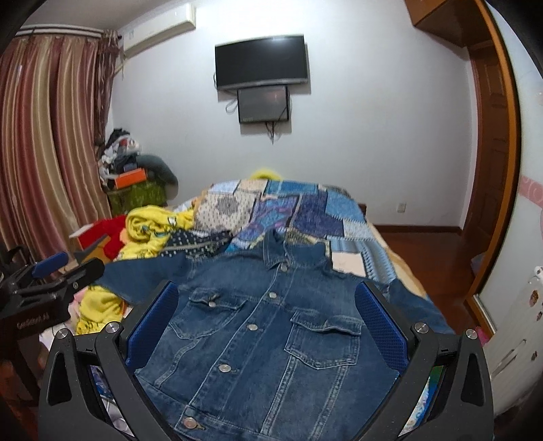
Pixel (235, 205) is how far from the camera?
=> 88 centimeters
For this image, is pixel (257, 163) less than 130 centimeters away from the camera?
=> nope
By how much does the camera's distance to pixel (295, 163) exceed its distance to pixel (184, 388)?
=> 145 centimeters
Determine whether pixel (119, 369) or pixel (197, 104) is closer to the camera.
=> pixel (119, 369)
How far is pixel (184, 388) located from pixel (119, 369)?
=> 24 centimeters
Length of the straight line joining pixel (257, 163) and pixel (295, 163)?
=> 32 centimeters
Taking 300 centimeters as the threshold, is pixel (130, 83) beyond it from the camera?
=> nope
